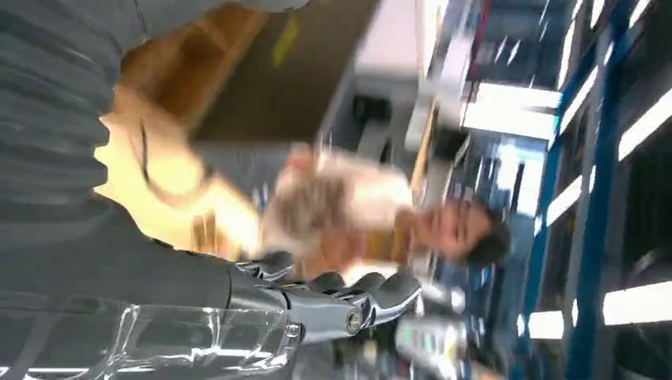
Depth estimate for the surface at (183, 181), please.
52 centimetres.
distance from camera to the surface at (223, 49)?
35 centimetres.
Which is closer to the camera if you compare the surface at (239, 99) and the surface at (242, 158)?
The surface at (239, 99).
Depth-wise, the surface at (300, 132) or the surface at (141, 134): which comes first?
The surface at (300, 132).
